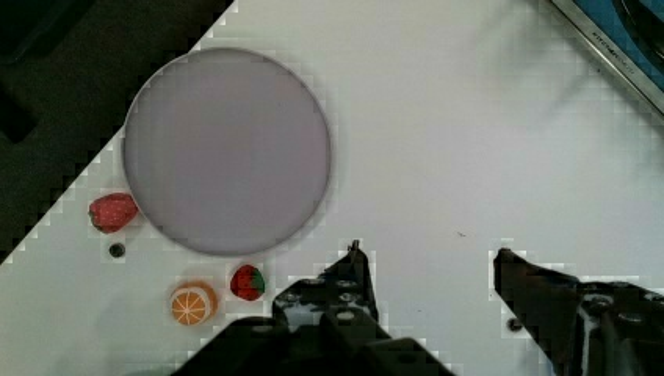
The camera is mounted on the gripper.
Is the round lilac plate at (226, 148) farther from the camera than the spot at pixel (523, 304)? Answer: yes
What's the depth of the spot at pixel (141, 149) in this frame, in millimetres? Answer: 527 mm
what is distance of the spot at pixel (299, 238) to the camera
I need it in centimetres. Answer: 56.0 cm
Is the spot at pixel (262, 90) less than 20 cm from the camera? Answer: no
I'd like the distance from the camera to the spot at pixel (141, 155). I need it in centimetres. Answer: 52.7 cm
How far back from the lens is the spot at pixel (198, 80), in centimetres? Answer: 52.7 cm
